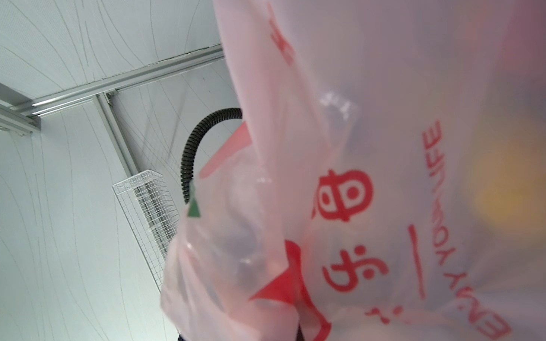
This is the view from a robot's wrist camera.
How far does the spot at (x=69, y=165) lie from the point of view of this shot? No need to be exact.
66cm
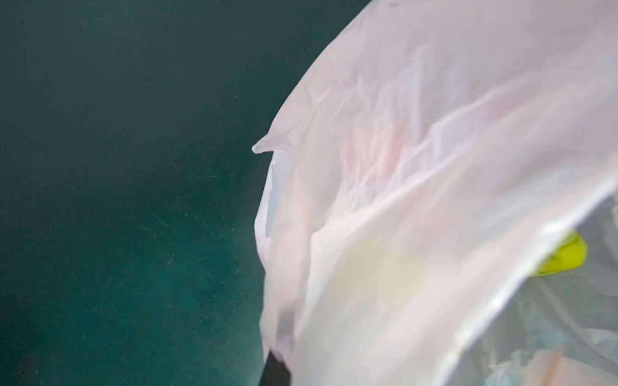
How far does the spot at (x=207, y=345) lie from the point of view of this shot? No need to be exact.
21cm
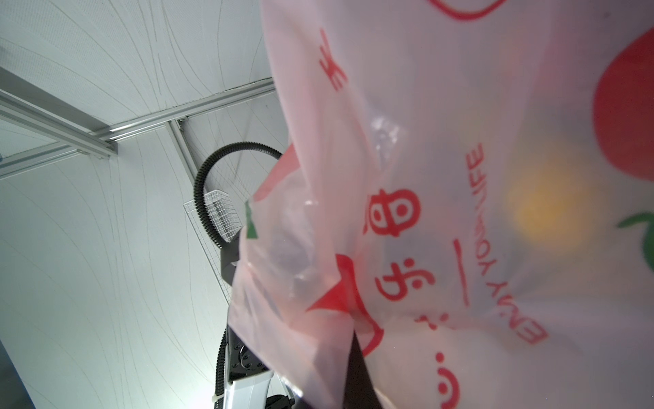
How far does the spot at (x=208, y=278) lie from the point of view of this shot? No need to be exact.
66cm
